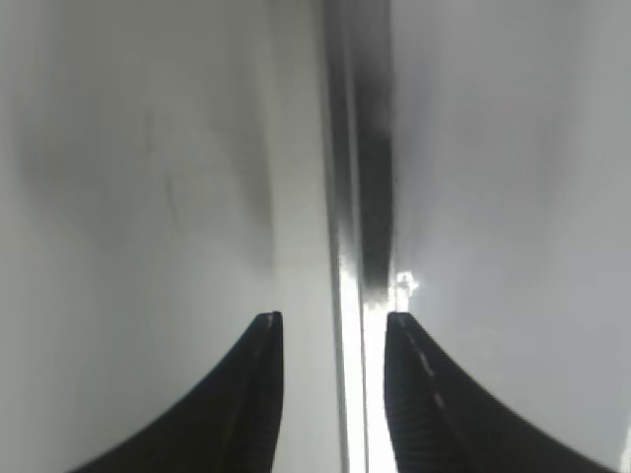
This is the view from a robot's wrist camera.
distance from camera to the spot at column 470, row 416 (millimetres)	74
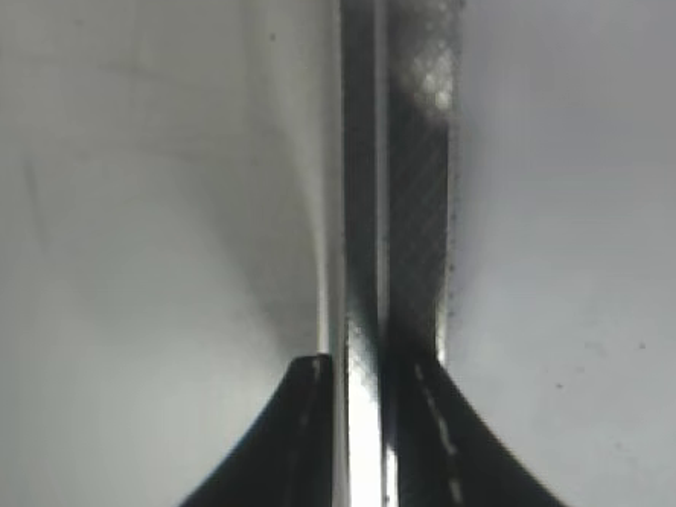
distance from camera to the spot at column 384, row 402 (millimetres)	112
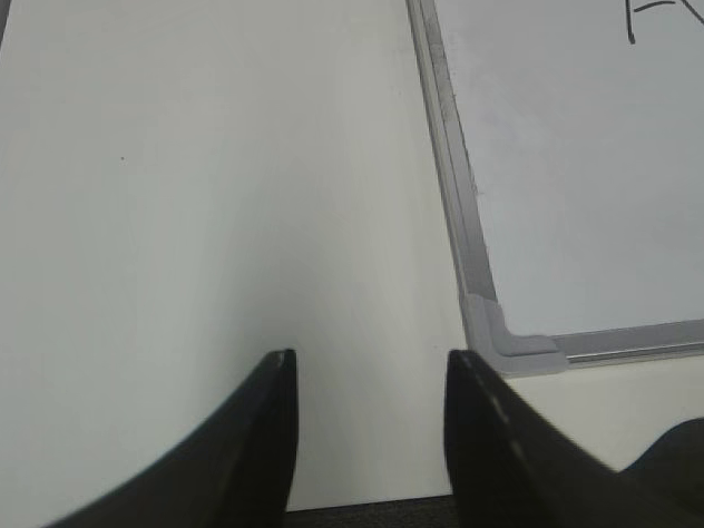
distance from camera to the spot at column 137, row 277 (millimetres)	330
